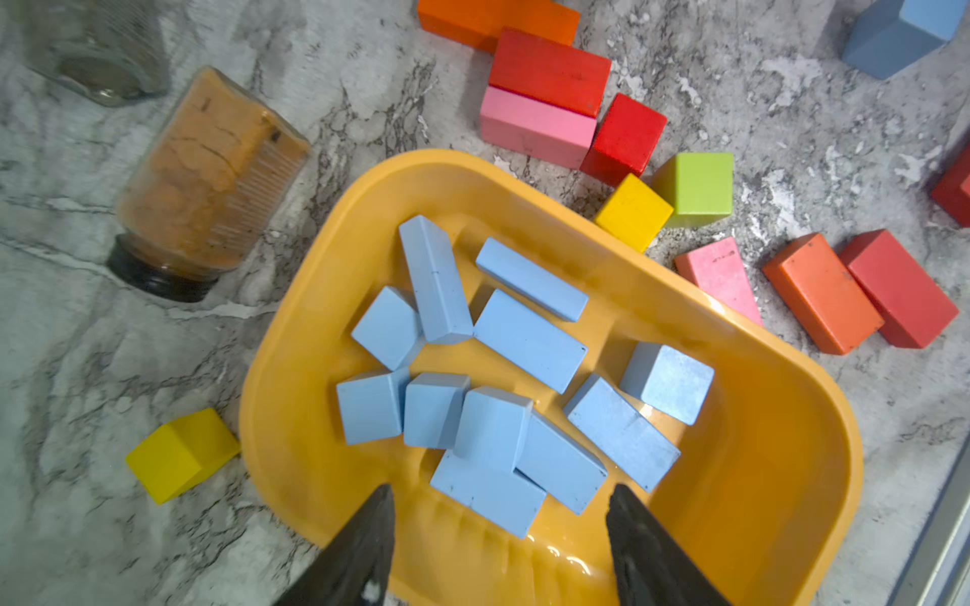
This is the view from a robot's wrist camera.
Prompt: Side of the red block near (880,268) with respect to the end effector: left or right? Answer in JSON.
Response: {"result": "right"}

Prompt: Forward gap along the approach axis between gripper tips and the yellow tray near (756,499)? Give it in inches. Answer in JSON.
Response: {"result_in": 1.7}

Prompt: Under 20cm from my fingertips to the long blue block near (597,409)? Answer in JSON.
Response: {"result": true}

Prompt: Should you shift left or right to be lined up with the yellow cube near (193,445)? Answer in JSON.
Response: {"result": "left"}

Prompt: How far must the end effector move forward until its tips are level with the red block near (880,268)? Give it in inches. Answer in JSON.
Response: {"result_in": 4.4}

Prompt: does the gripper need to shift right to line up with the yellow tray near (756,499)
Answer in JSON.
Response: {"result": true}

